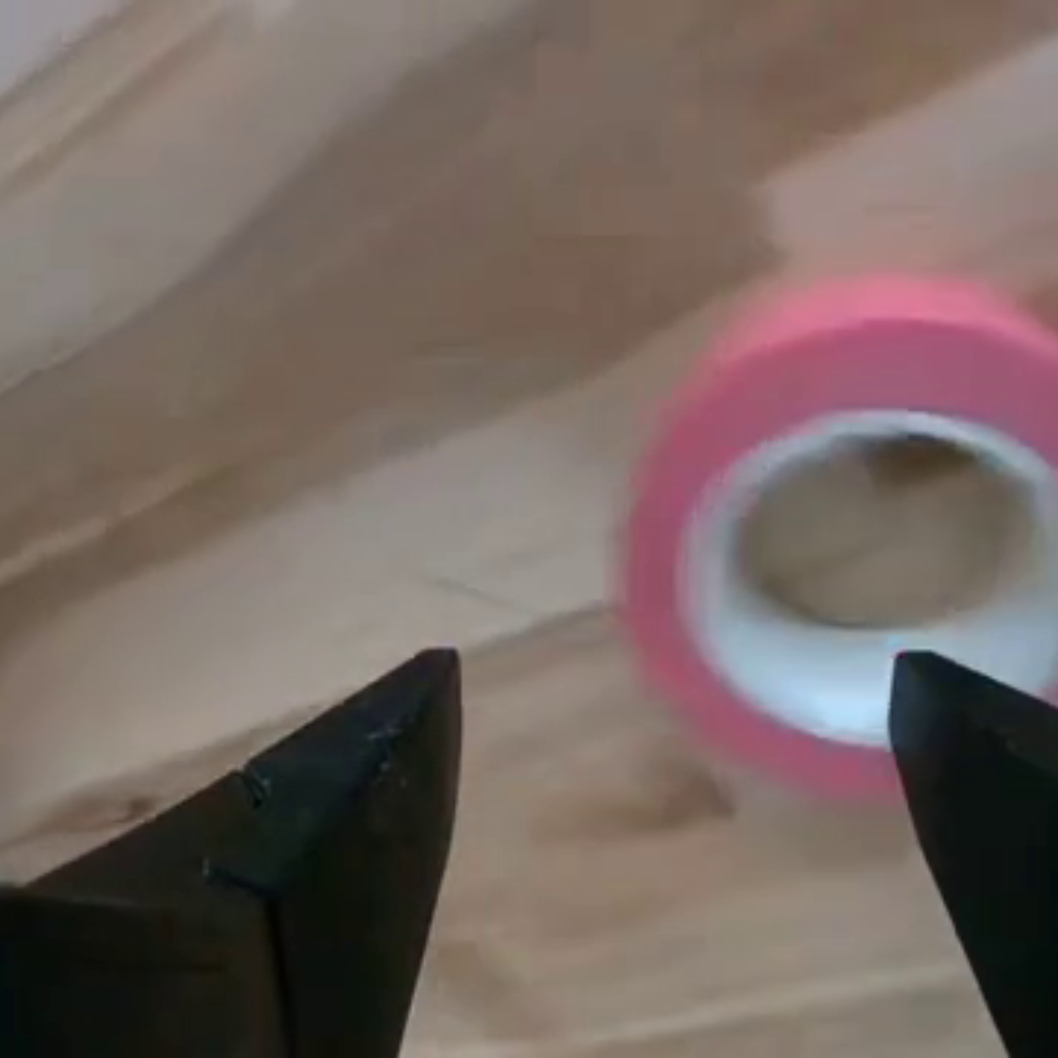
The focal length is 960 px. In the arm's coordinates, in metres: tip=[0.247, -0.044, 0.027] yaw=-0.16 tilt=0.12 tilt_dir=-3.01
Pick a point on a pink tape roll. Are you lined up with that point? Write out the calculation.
Pink tape roll: at (877, 357)
Going straight down, the gripper lands at: (676, 659)
Offset right in the picture ≈ 0.020 m
Offset up in the picture ≈ 0.040 m
Picture right, in the arm's axes = (cos(yaw), sin(yaw)) = (cos(-0.16), sin(-0.16)) = (0.987, -0.159)
Picture up, in the arm's axes = (-sin(yaw), cos(yaw)) = (0.159, 0.987)
Move = offset right × picture right + offset up × picture up = 0.020 × (0.987, -0.159) + 0.040 × (0.159, 0.987) = (0.026, 0.036) m
Target = tip + move = (0.247, -0.044) + (0.026, 0.036) = (0.273, -0.008) m
Length of the move = √(0.026² + 0.036²) = 0.044 m
Lined up (within 0.02 m)? 0.044 ≥ 0.02, so no
